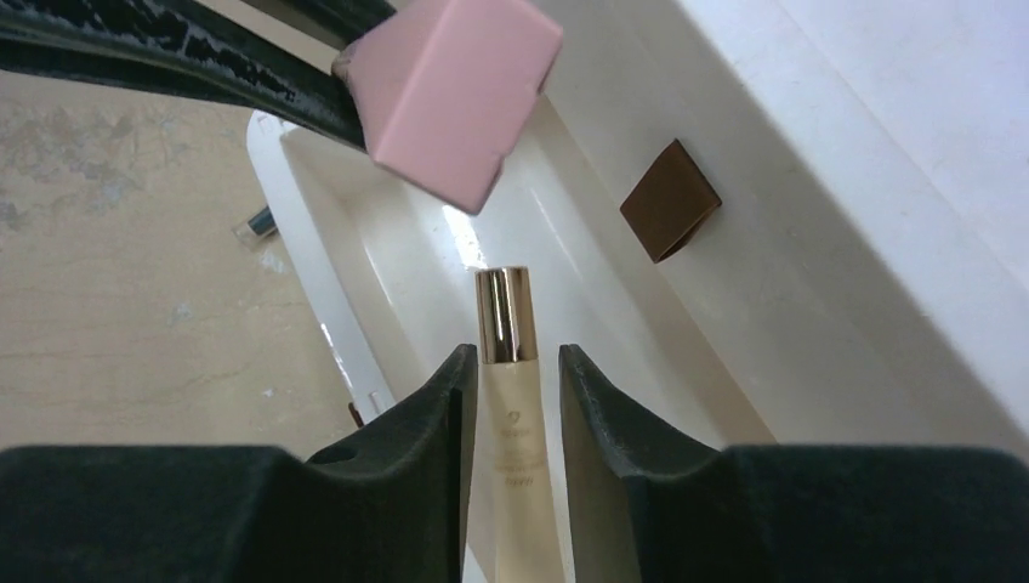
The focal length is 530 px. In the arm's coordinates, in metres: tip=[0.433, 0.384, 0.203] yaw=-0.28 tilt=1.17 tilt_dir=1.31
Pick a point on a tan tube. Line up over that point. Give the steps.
Tan tube: pixel (523, 494)
Going straight down, the gripper lands at: (518, 354)
Gap right in the image ≈ 0.001 m
Gap up in the image ≈ -0.039 m
Image right, in the arm's axes = (cos(yaw), sin(yaw)) = (cos(-0.28), sin(-0.28)) = (0.961, -0.276)
Image up, in the arm's axes = (-sin(yaw), cos(yaw)) = (0.276, 0.961)
Move = gap right × image right + gap up × image up = 0.001 × (0.961, -0.276) + (-0.039) × (0.276, 0.961) = (-0.010, -0.038) m
Target = tip + move = (0.433, 0.384) + (-0.010, -0.038) = (0.423, 0.346) m
Distance to move = √((-0.010)² + (-0.038)²) = 0.039 m
Lined up before moving (within 0.02 m)? 0.039 ≥ 0.02, so no
